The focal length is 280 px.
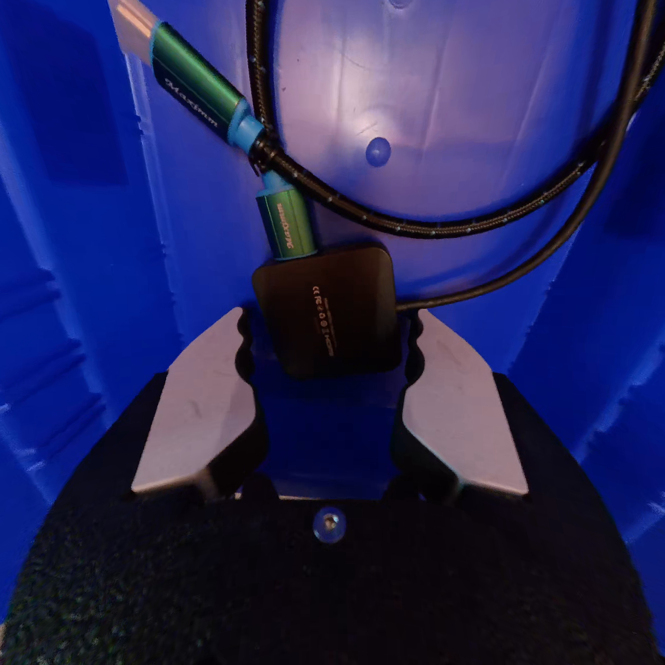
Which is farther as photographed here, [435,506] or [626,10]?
[626,10]

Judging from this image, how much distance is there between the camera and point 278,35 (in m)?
0.094

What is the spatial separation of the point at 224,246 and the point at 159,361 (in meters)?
0.064

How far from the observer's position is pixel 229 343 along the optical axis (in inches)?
3.93

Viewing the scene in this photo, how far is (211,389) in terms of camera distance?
8.0 centimetres

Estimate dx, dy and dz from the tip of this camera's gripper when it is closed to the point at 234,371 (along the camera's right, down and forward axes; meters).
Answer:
(-0.030, 0.023, -0.056)

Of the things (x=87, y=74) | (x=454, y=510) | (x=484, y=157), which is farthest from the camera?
(x=484, y=157)

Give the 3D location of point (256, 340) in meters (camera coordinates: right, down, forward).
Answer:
(-0.042, 0.004, 0.153)

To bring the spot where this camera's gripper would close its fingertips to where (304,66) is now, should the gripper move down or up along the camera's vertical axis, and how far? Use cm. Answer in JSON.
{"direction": "up", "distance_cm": 8.3}

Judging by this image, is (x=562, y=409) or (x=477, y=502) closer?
(x=477, y=502)

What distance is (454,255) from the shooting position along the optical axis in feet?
0.426

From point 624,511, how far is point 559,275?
0.096m

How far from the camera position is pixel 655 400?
9.4cm

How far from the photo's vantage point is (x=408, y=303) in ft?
0.433

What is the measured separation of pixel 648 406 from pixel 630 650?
0.294 ft

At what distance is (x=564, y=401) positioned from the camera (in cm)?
12.5

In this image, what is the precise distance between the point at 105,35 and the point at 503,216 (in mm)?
152

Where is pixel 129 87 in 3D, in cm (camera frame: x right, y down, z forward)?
(-7.3, -8.8, 10.0)

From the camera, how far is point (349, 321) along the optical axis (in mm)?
128

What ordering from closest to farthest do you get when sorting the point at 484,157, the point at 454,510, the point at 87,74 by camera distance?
1. the point at 454,510
2. the point at 87,74
3. the point at 484,157

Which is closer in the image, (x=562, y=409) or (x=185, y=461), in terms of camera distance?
(x=185, y=461)

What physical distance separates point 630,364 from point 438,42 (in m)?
0.132

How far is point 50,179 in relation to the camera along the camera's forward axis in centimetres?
7.9

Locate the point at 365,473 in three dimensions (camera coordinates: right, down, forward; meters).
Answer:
(0.016, 0.069, 0.136)

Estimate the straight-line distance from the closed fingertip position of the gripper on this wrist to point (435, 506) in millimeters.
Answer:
103

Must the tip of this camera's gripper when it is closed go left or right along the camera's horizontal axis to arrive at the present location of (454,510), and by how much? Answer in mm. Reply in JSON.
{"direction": "right", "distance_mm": 23}

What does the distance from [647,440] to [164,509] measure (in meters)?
0.147
